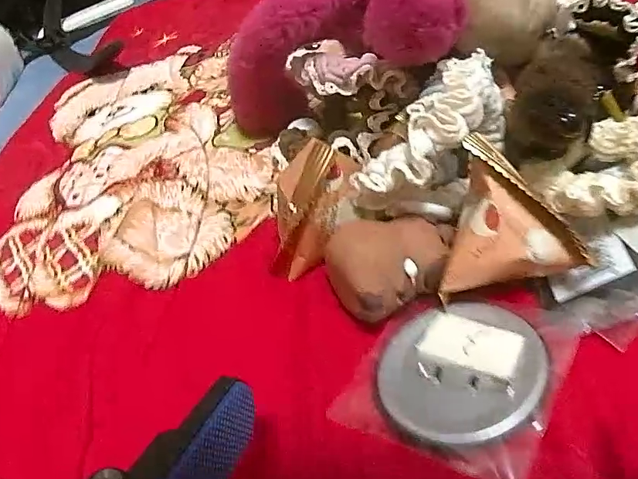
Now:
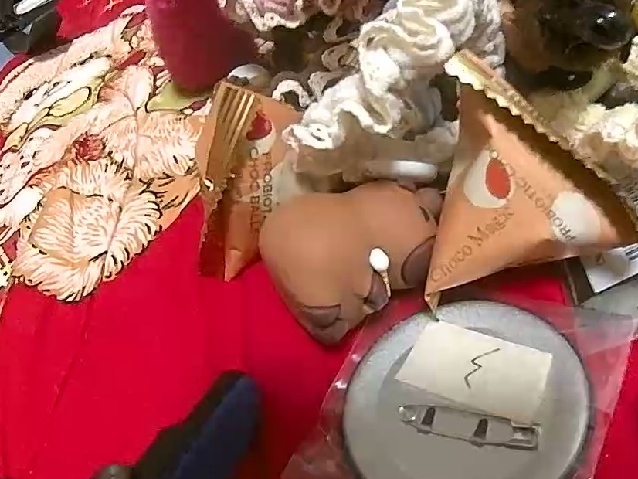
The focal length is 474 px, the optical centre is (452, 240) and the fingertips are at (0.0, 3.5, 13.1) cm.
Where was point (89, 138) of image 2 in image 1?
[163, 162]
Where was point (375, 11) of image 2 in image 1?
[411, 90]
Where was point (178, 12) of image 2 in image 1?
[256, 72]
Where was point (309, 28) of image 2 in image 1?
[357, 95]
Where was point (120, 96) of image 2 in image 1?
[186, 128]
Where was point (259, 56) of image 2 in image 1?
[309, 110]
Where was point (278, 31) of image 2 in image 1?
[334, 96]
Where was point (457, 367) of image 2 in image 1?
[458, 343]
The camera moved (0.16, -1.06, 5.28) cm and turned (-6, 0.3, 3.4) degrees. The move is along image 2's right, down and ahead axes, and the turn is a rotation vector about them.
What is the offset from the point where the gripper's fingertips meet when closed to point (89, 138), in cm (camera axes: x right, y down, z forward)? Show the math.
Match in image 1: (163, 162)
Lens distortion: too large to triangulate
Estimated depth ≈ 16.9 cm
Right of the camera ≈ -17.0 cm
Down from the camera ≈ -4.7 cm
From the fingertips = (right, down, depth) - fingertips = (-17.0, -4.7, 16.9) - (0.0, 3.5, 13.1) = (-17.0, -8.2, 3.8) cm
If I closed now, would that point be between the fingertips? no
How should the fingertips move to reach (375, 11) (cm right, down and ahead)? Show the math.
Match in image 1: (411, 90)
Lens distortion: too large to triangulate
Estimated depth ≈ 15.0 cm
Right of the camera ≈ -2.7 cm
Down from the camera ≈ -8.0 cm
From the fingertips = (right, down, depth) - fingertips = (-2.7, -8.0, 15.0) - (0.0, 3.5, 13.1) = (-2.7, -11.5, 1.9) cm
If I closed now, would that point be between the fingertips? no
